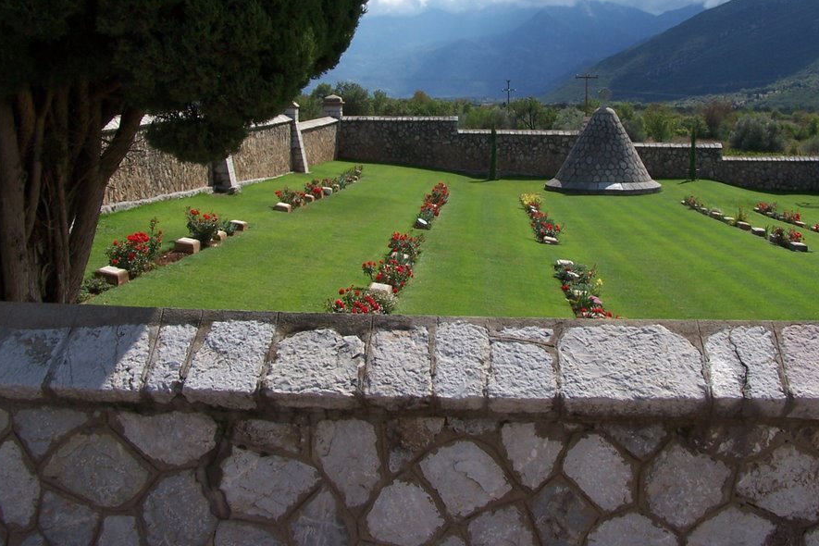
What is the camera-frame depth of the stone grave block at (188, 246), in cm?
970.3
